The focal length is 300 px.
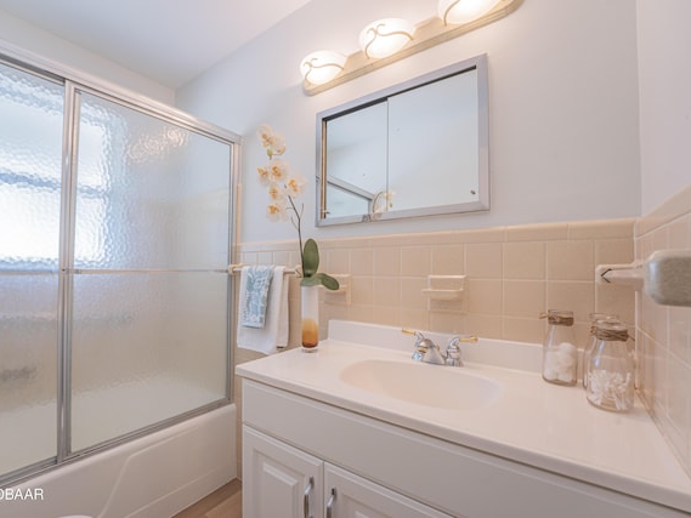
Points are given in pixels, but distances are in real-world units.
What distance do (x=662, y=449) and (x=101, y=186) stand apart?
1759mm

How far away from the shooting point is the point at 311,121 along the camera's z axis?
1359 mm

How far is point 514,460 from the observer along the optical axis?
1.62 ft

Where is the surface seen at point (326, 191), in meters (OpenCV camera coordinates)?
(-0.09, -0.30, 1.31)

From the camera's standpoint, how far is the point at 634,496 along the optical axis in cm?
43

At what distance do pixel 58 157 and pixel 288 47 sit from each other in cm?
110

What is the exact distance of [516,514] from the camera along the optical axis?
0.49m

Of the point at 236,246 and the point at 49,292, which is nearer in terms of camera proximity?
the point at 49,292

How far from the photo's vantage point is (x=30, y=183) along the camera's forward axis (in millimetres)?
991

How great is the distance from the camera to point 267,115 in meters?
1.53

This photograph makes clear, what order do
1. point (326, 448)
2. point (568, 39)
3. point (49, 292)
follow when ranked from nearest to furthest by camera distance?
point (326, 448) < point (568, 39) < point (49, 292)

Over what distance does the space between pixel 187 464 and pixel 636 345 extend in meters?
1.71

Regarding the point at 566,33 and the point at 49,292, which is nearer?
the point at 566,33

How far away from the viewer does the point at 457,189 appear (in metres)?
1.00

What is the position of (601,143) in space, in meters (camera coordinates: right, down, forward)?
(0.67, -0.30, 0.81)

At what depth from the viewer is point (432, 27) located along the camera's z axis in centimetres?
105

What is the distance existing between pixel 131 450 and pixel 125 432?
0.08 metres

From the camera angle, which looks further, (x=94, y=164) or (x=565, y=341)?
(x=94, y=164)

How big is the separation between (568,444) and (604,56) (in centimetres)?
95

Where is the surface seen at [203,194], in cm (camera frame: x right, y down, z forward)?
(-76, -34, 154)

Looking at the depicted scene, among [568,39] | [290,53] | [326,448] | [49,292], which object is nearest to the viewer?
[326,448]

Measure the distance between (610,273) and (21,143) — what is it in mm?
1825

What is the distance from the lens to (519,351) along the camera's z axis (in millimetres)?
860
